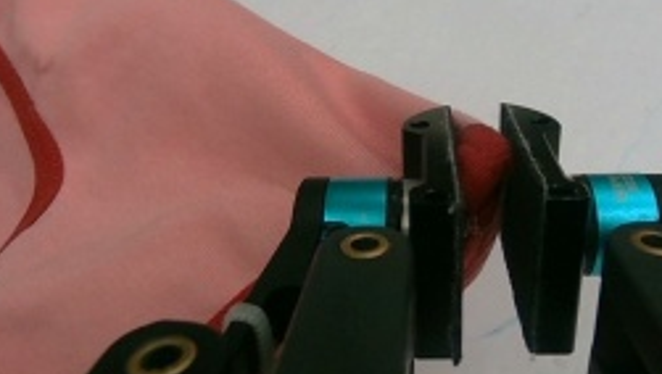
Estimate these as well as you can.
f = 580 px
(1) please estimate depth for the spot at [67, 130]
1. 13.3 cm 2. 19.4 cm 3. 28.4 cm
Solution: 2
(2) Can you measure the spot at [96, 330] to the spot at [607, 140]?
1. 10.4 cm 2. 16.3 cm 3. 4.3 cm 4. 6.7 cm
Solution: 2
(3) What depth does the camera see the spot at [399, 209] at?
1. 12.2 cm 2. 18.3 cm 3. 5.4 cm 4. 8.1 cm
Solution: 4
